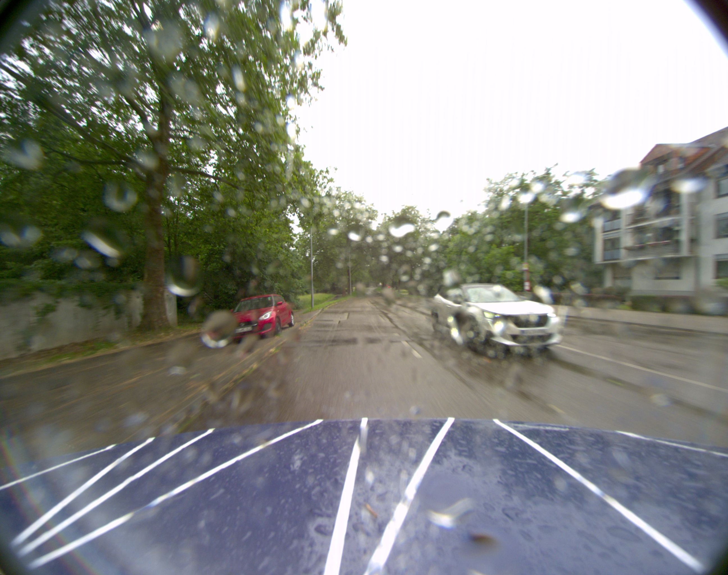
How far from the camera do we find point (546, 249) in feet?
99.3

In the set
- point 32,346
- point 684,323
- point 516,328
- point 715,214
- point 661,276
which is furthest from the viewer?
point 661,276

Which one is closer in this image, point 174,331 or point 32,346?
point 32,346

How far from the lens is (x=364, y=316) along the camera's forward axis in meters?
13.7

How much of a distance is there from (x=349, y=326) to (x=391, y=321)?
1.94 meters

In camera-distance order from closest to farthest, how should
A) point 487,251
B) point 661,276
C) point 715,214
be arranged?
point 715,214 → point 661,276 → point 487,251

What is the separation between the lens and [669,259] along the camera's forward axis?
19827 mm

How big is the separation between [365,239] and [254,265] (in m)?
27.6

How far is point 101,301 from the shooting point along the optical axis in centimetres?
940

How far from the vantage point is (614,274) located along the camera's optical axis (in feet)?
79.2

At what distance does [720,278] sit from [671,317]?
11842 mm

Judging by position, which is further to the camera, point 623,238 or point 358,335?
point 623,238

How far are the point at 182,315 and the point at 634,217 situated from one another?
118 ft

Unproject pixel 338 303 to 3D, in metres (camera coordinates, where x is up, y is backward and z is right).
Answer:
(-1.40, -28.44, -2.96)

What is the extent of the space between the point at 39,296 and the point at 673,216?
3397cm

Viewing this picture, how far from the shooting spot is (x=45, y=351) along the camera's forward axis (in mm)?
7843

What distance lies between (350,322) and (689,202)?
85.6 feet

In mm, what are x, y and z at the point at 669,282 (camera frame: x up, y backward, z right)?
(630, -19778, 23515)

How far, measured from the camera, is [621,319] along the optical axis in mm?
10816

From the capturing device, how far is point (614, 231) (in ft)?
75.7

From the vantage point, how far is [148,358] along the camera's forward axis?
7264mm

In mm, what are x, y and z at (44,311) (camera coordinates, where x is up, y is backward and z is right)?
(-657, -7824, -9834)
